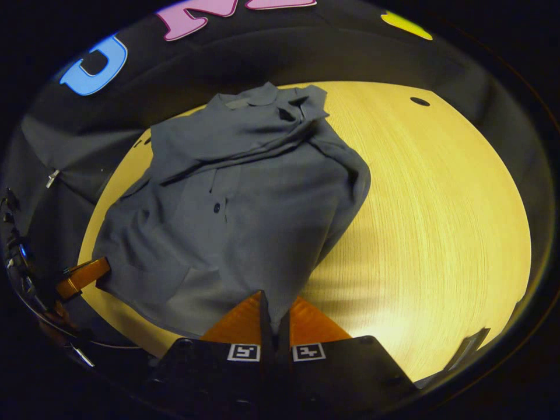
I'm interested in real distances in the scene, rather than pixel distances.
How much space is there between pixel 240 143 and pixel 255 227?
150 mm

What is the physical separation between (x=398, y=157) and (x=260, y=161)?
21.7 cm

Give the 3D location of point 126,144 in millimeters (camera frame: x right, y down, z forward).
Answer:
(-724, -365, 613)

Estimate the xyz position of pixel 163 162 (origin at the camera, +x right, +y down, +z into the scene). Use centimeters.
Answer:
(-23.1, -11.0, 30.9)

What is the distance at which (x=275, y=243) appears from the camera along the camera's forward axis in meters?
0.20

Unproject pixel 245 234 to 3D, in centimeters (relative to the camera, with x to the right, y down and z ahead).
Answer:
(-4.0, 3.2, 21.7)

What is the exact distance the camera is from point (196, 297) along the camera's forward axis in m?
0.18

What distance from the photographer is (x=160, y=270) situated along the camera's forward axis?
0.21m

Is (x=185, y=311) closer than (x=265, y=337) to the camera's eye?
No

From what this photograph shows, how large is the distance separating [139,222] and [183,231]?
0.12 m

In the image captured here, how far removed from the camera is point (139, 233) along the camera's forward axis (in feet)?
0.84

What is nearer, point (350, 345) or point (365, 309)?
point (350, 345)

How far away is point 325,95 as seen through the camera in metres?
0.35

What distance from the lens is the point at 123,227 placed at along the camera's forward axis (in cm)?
27.7

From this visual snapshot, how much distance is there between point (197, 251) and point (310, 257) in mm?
143

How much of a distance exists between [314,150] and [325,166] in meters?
0.04

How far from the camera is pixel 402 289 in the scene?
0.493ft

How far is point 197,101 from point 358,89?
0.51 m

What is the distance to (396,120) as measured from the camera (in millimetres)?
278

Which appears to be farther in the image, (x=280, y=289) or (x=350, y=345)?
(x=280, y=289)

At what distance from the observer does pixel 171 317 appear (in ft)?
0.54

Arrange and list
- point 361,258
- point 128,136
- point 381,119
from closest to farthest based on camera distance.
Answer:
1. point 361,258
2. point 381,119
3. point 128,136

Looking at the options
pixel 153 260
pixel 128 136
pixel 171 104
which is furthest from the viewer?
pixel 128 136
